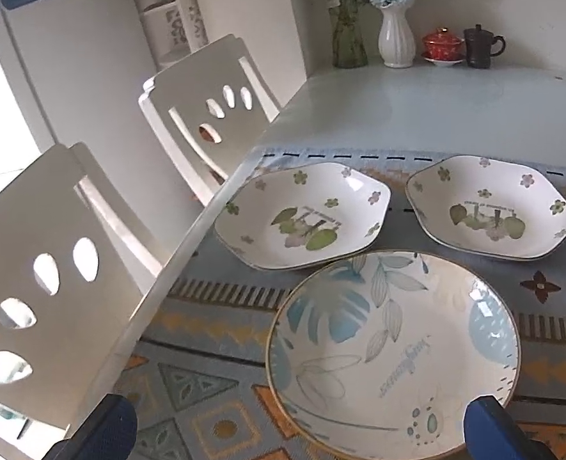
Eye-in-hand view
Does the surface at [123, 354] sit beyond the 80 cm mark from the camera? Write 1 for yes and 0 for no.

0

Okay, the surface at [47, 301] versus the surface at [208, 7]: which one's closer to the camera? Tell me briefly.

The surface at [47, 301] sits closer.

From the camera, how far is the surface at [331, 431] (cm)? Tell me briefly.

Its depth is about 24 cm.

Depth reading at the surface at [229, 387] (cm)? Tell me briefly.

That's 31 cm.

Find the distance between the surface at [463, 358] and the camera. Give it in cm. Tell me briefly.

27 cm from the camera.

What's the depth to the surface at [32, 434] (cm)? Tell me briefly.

107 cm, roughly.

